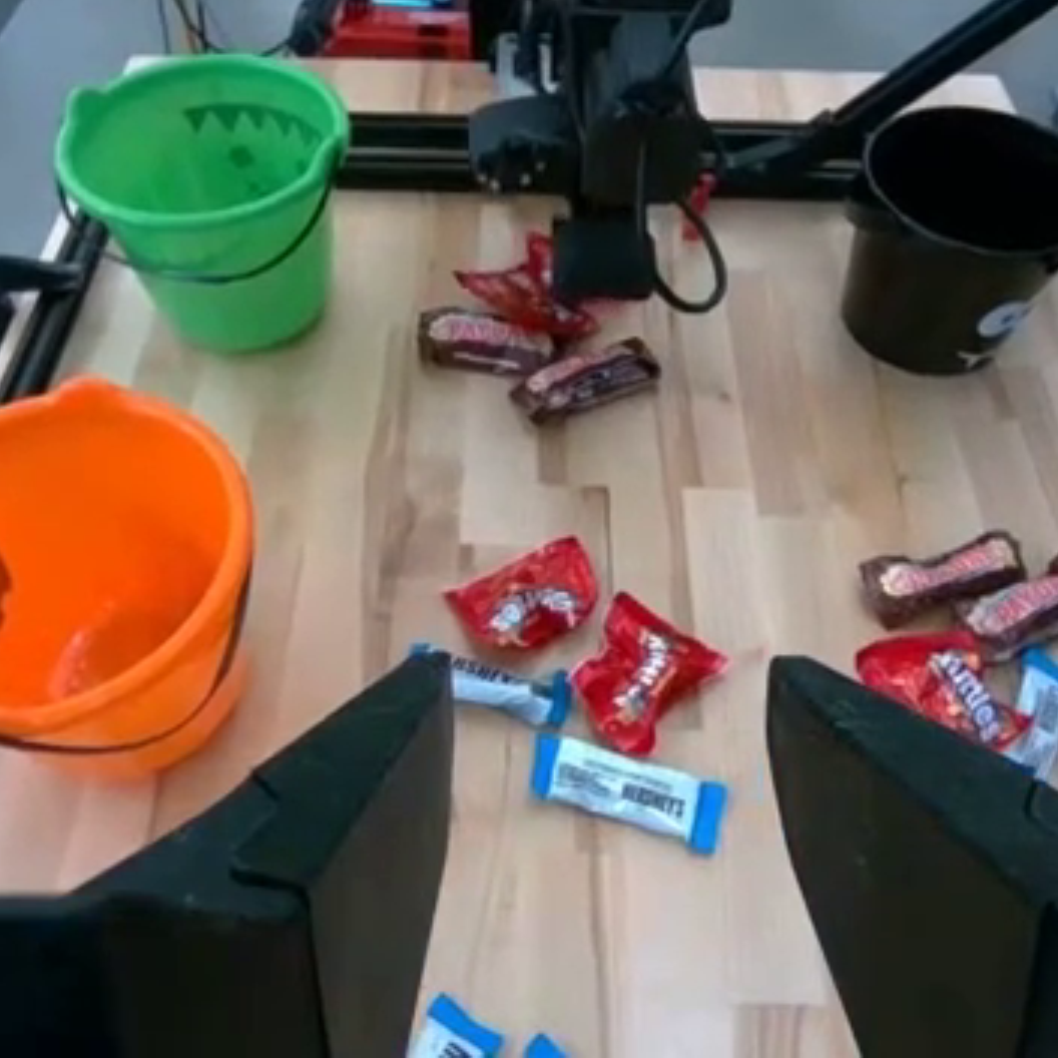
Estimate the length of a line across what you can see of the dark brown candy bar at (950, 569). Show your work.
Real size ≈ 9.1 cm
Edges: (865, 598), (1016, 548)
Apparent size = √((1016 − 865)² + (598 − 548)²) = 159 px
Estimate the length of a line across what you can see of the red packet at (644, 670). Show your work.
Real size ≈ 6.8 cm
Edges: (602, 737), (672, 628)
Apparent size = √((672 − 602)² + (737 − 628)²) = 130 px
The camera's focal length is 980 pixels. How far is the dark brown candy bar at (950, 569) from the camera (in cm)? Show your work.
Depth = focal length × real size / apparent size = 980 × 9.1 / 159 = 56.1 cm
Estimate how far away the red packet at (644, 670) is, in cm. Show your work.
Depth = focal length × real size / apparent size = 980 × 6.8 / 130 = 51.3 cm
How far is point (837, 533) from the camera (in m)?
0.572
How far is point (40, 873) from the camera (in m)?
0.453
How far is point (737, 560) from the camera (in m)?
0.560
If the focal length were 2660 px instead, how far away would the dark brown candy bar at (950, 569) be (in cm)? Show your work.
Depth = focal length × real size / apparent size = 2660 × 9.1 / 159 = 152.2 cm
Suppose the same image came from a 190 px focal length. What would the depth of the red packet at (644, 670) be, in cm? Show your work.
Depth = focal length × real size / apparent size = 190 × 6.8 / 130 = 9.9 cm
